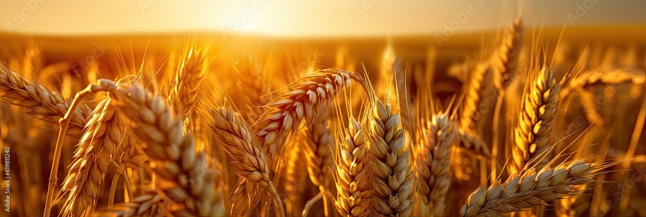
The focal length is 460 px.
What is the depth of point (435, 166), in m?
0.401
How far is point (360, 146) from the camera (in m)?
0.327
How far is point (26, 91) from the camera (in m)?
0.370
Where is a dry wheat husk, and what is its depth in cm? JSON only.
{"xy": [298, 108], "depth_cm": 33.3}
